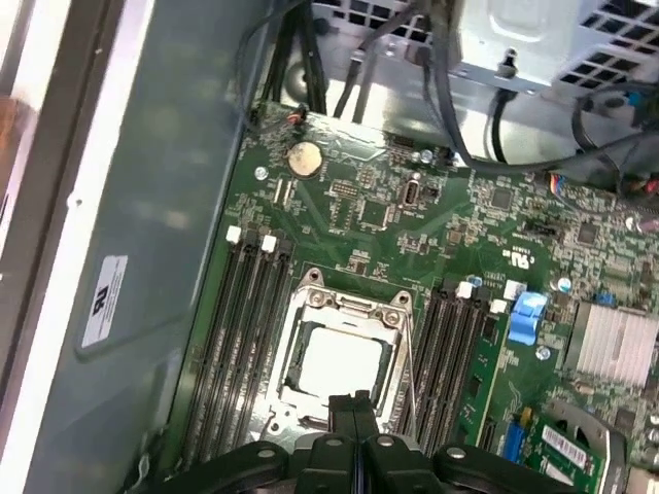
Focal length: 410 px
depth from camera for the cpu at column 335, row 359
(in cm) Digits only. 23.8
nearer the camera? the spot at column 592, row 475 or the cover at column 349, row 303 spot at column 592, row 475
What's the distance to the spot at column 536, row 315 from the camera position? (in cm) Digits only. 24.5
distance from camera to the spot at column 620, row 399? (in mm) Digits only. 251
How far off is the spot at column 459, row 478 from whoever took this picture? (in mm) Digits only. 98
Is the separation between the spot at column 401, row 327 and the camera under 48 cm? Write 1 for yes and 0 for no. 1
